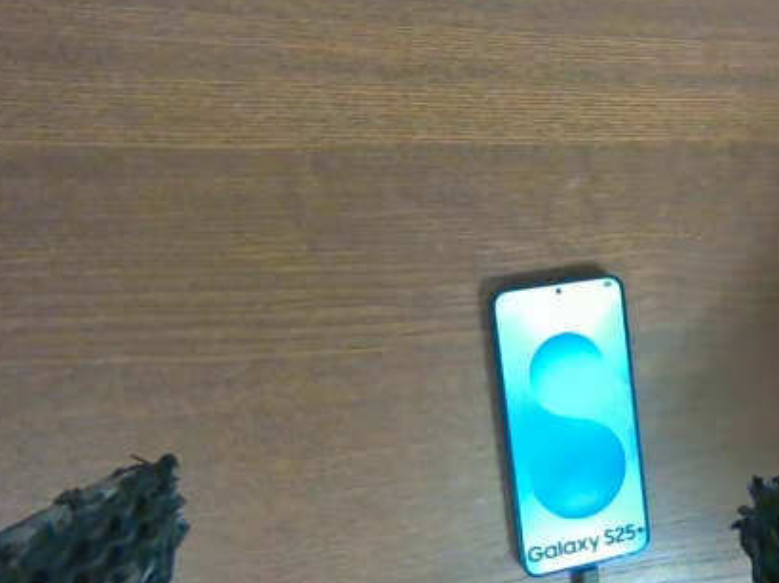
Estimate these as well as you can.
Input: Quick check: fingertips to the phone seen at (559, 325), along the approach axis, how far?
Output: 215 millimeters
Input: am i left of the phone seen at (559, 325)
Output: yes
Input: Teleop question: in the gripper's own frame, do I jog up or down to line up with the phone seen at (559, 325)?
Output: down
